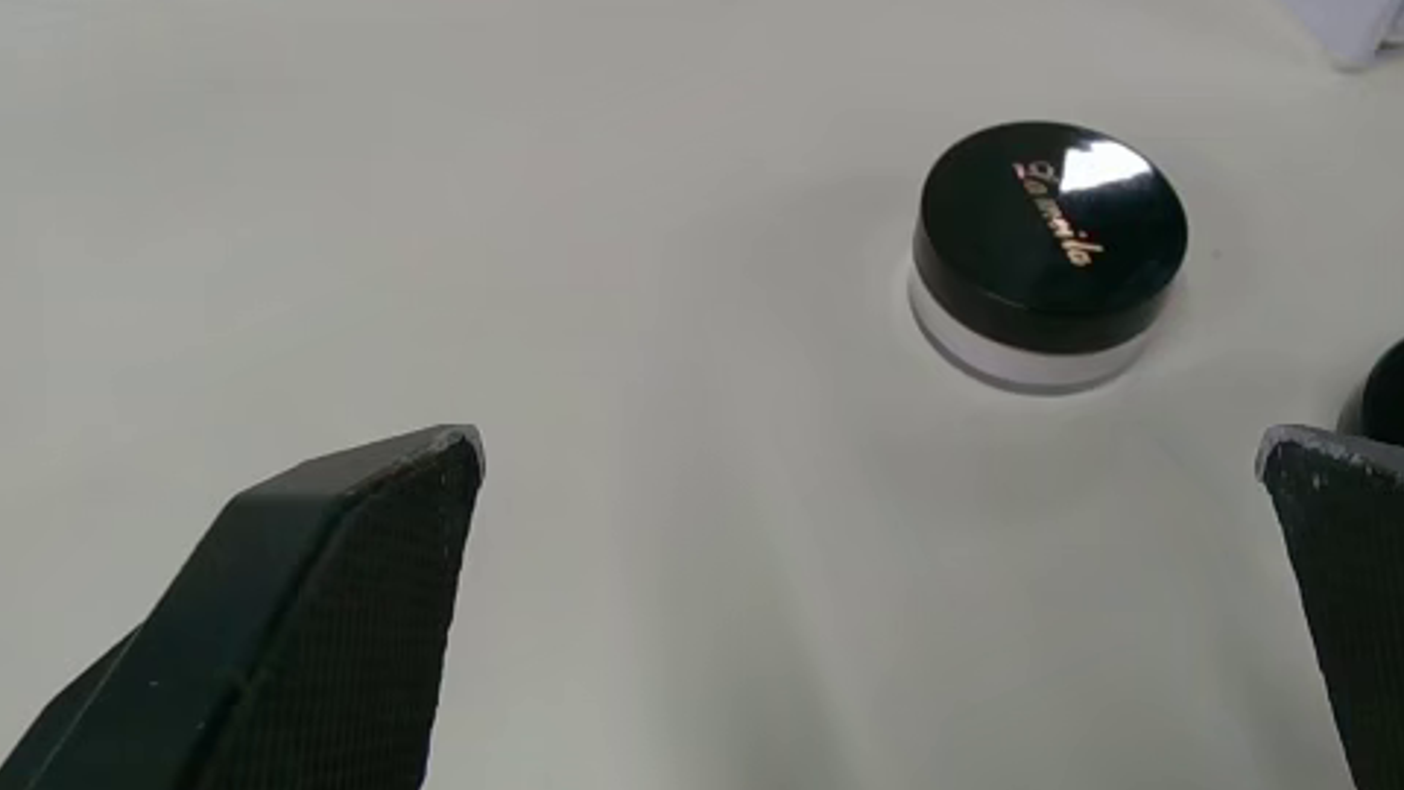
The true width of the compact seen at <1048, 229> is 48mm.
